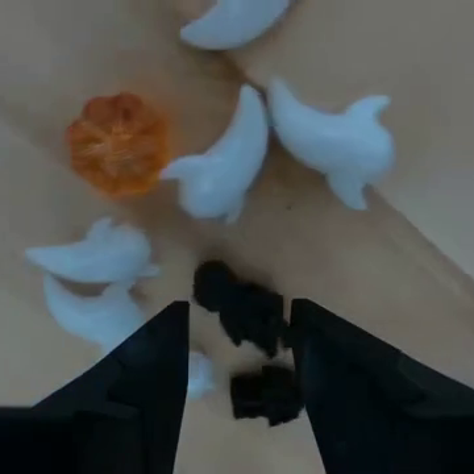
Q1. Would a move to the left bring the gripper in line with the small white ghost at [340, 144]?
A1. no

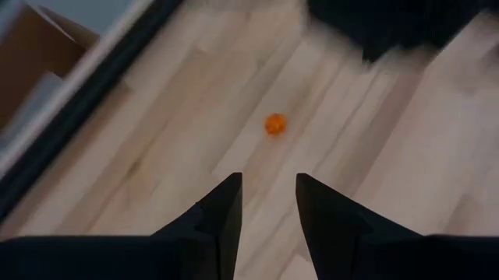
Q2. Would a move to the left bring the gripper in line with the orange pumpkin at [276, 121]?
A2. no

